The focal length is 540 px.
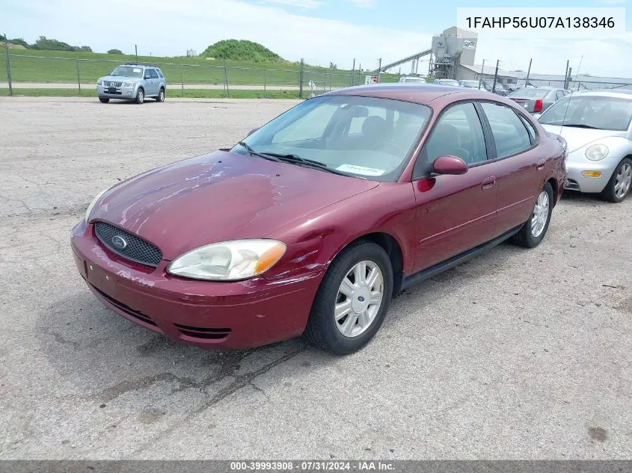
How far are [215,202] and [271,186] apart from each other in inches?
15.0

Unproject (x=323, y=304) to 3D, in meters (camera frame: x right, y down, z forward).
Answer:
(0.04, 0.38, 2.97)

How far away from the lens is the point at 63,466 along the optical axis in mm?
2305

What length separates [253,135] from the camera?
14.6 feet

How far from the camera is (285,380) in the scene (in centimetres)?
300

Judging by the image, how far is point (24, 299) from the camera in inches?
151

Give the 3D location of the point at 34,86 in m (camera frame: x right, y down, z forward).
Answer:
(-14.48, -7.72, 27.66)

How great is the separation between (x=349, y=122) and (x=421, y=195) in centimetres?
91

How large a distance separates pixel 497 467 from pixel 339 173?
1.92m

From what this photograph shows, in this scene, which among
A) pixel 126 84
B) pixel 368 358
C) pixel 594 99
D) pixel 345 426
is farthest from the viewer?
pixel 126 84

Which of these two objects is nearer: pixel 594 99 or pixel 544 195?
pixel 544 195

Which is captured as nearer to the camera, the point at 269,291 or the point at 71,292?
the point at 269,291

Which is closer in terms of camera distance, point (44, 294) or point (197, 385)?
point (197, 385)

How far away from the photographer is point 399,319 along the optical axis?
381cm

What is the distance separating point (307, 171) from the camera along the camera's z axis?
3.53 metres

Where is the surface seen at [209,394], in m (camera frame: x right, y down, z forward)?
(-0.56, 0.83, 2.85)

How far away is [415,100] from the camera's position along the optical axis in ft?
13.2

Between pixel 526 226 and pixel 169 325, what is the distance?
12.2 ft

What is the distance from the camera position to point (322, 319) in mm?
3000

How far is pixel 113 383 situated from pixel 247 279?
3.16 feet

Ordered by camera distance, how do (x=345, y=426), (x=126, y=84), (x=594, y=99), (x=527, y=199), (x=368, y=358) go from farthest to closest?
1. (x=126, y=84)
2. (x=594, y=99)
3. (x=527, y=199)
4. (x=368, y=358)
5. (x=345, y=426)

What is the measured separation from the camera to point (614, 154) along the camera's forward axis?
7.25 m

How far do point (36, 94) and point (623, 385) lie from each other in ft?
80.9
